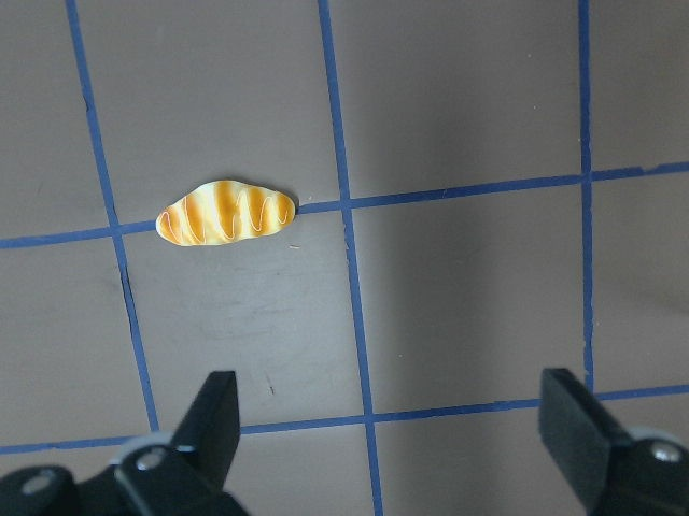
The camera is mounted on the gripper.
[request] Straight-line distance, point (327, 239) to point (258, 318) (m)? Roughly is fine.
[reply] 0.11 m
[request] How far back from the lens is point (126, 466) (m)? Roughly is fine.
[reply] 0.10 m
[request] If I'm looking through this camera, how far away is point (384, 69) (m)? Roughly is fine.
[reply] 0.48 m
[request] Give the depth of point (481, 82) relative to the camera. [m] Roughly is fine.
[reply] 0.48 m
